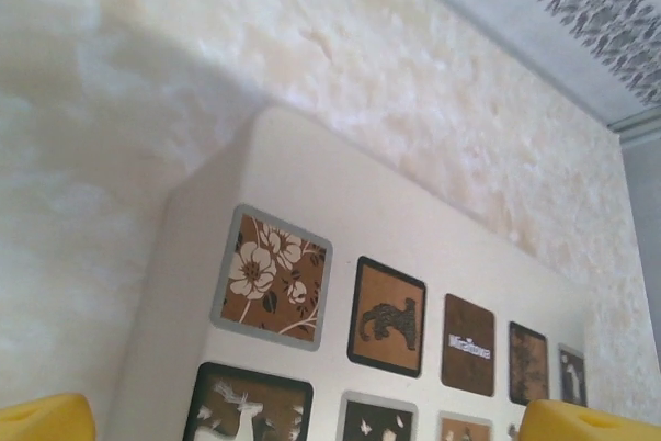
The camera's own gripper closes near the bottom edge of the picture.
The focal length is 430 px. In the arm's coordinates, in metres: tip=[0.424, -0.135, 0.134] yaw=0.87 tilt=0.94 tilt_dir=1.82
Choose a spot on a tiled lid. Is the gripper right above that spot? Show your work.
Tiled lid: at (321, 359)
Where the gripper would land: (230, 410)
Gap right in the image ~ 0.032 m
Gap up in the image ~ 0.015 m
Image right, in the arm's axes = (cos(yaw), sin(yaw)) = (cos(0.87), sin(0.87)) = (0.645, 0.764)
Image up, in the arm's axes = (-sin(yaw), cos(yaw)) = (-0.764, 0.645)
Move = gap right * image right + gap up * image up = 0.032 * (0.645, 0.764) + 0.015 * (-0.764, 0.645) = (0.009, 0.034) m
New position = tip + move = (0.424, -0.135) + (0.009, 0.034) = (0.433, -0.101) m
Distance to move = sqrt(0.009**2 + 0.034**2) = 0.035 m
Lined up (within 0.02 m)? 0.035 >= 0.02, so no
